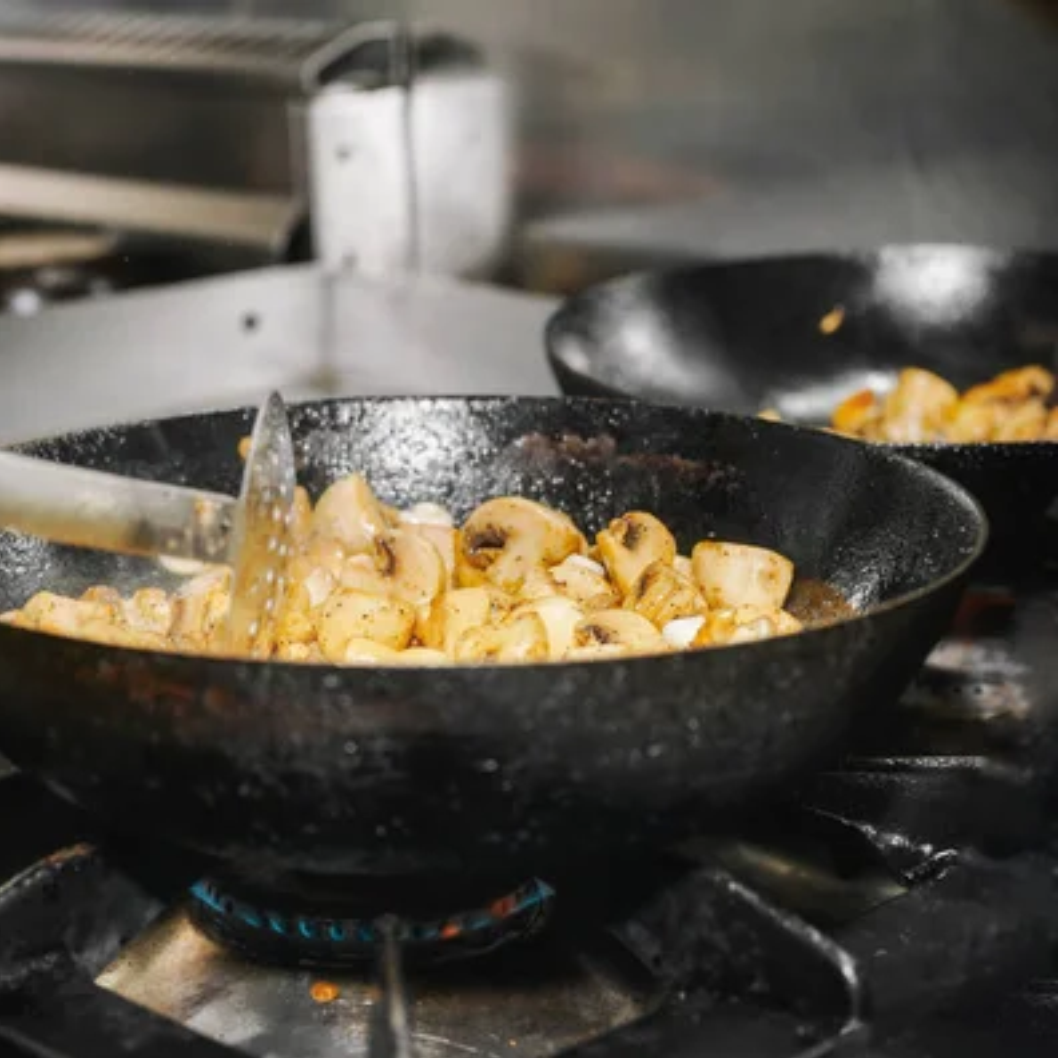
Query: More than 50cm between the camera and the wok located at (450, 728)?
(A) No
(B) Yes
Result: (B)
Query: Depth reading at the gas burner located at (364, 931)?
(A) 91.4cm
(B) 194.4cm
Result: (A)
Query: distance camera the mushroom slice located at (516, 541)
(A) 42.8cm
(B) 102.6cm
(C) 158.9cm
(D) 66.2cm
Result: (B)
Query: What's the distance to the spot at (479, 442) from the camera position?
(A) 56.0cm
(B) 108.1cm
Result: (B)
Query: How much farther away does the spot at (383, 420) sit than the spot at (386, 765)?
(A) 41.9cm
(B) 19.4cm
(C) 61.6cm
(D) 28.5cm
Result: (D)
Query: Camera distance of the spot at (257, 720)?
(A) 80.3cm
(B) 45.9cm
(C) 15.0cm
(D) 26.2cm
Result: (A)
